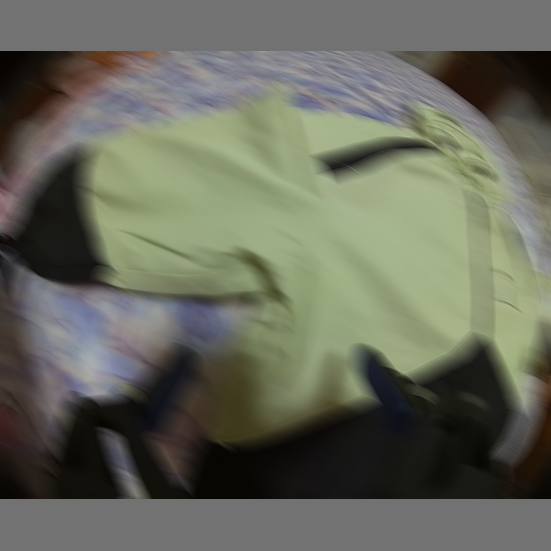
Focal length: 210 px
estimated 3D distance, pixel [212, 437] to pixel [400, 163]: 321 millimeters
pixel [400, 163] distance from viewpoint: 190 millimeters
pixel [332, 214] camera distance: 159 millimeters
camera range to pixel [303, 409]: 128 millimeters
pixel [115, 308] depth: 140 millimeters
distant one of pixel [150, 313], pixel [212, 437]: pixel [150, 313]
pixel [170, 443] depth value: 115 millimeters
